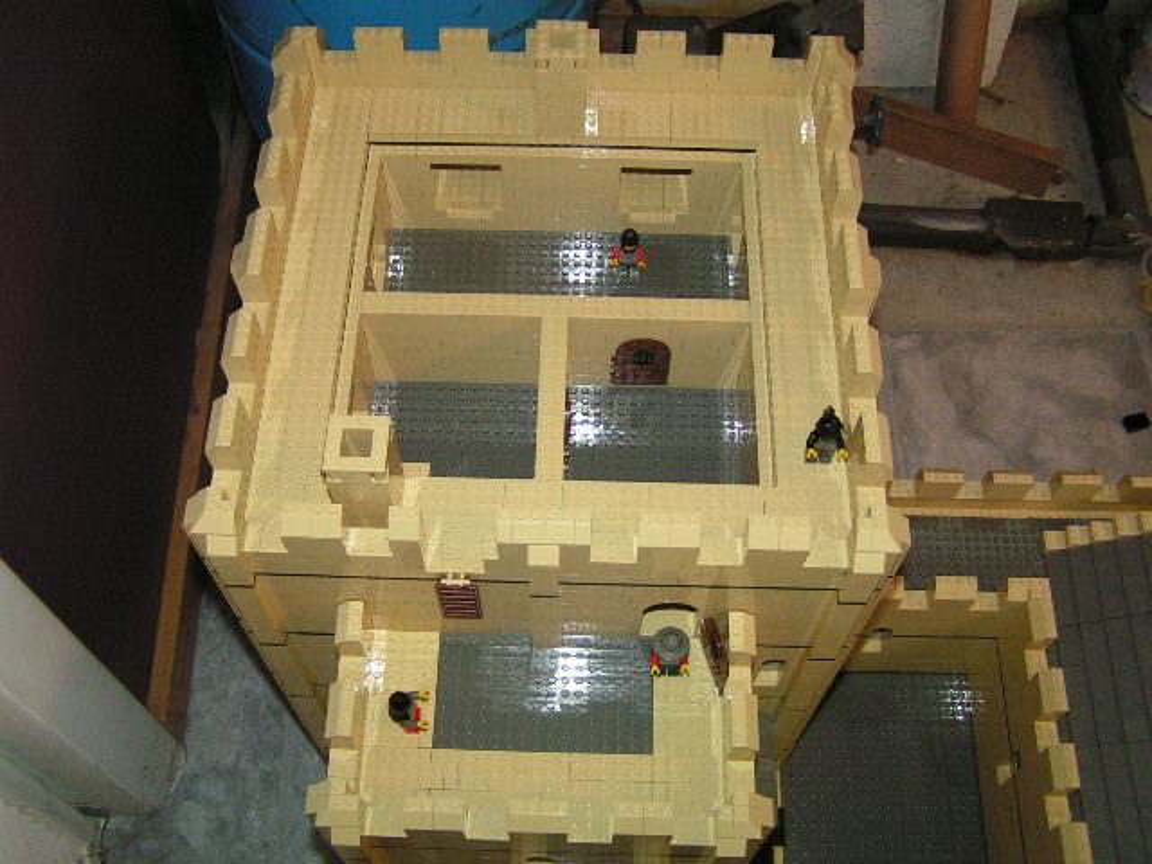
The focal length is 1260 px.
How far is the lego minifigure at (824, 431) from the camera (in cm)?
69.9
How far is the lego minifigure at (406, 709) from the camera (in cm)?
72.5
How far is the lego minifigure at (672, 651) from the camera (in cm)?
74.0
